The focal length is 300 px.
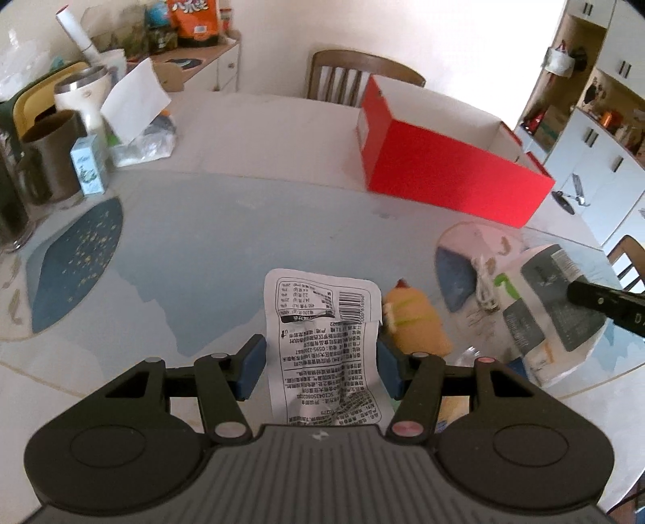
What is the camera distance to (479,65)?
32.43 inches

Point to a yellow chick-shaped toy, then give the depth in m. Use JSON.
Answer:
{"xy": [415, 323], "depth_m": 0.227}

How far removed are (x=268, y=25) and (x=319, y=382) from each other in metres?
1.162

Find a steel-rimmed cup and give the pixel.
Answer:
(85, 93)

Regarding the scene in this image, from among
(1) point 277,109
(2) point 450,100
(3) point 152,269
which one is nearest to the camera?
(3) point 152,269

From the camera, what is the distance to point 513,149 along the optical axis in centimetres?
44.4

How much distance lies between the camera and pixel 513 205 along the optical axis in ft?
1.264

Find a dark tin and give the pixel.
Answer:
[50,157]

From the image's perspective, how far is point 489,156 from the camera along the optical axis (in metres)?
0.322

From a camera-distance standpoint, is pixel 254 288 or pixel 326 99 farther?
pixel 326 99

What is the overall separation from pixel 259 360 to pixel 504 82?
51.20 inches

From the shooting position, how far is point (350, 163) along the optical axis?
430 millimetres

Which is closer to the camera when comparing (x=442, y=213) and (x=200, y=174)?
(x=200, y=174)

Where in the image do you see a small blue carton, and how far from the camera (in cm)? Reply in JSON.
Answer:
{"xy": [91, 165], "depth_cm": 28.1}

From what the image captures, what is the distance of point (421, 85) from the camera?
928 mm

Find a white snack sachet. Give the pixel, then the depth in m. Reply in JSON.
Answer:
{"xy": [323, 343], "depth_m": 0.150}

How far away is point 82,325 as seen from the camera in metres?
0.210

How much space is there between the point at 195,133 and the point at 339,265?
1.060 ft

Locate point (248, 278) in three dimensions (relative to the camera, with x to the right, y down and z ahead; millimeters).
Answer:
(-66, 6, 277)

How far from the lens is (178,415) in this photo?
19.0 centimetres

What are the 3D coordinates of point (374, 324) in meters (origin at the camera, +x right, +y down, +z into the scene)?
(0.029, 0.028, 0.158)

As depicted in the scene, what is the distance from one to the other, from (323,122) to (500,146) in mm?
337
